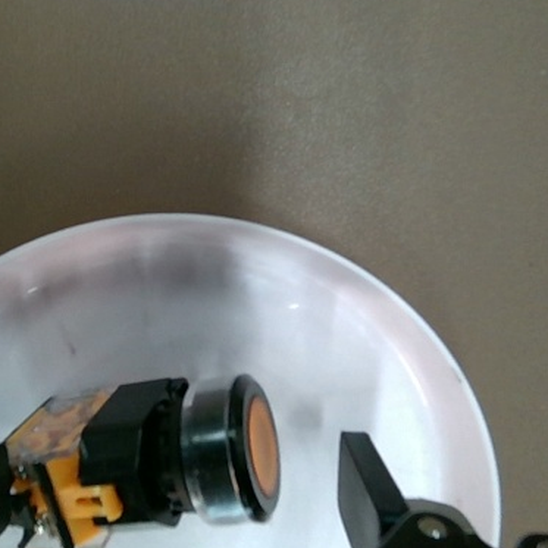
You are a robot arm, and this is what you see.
Operator: Lateral offset, tool tip to the round pale plate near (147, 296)?
Robot: 0.8 cm to the left to line up with the round pale plate.
Operator: Report the depth value at the round pale plate.
Robot: 16.2 cm or so.
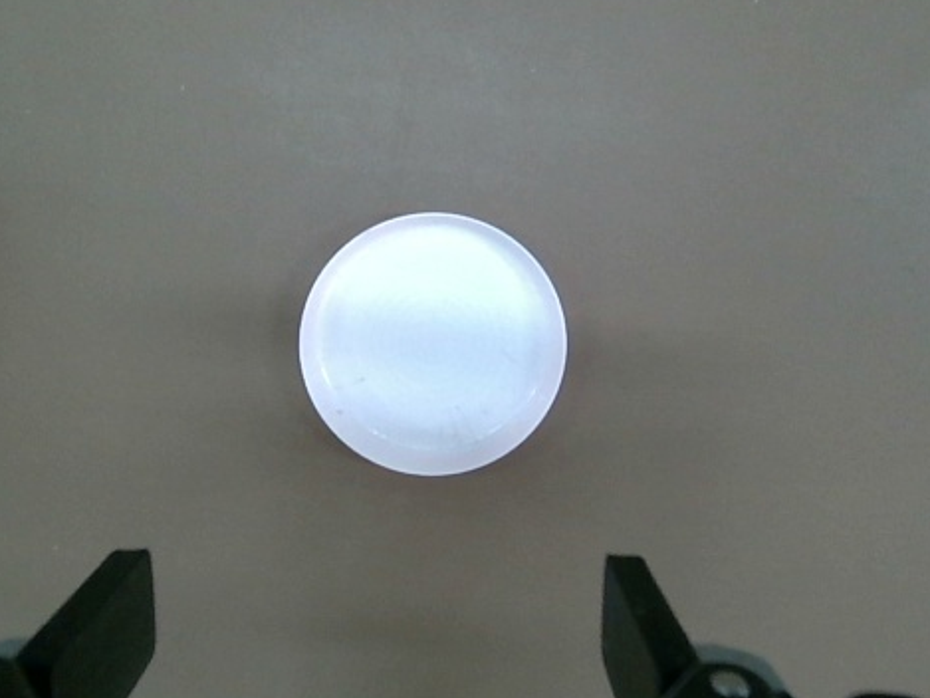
Operator: Lateral offset, tool tip to the round pale plate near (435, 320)?
Robot: 1.3 cm to the right to line up with the round pale plate.
Operator: Report the depth value at the round pale plate.
Robot: 54.7 cm or so.
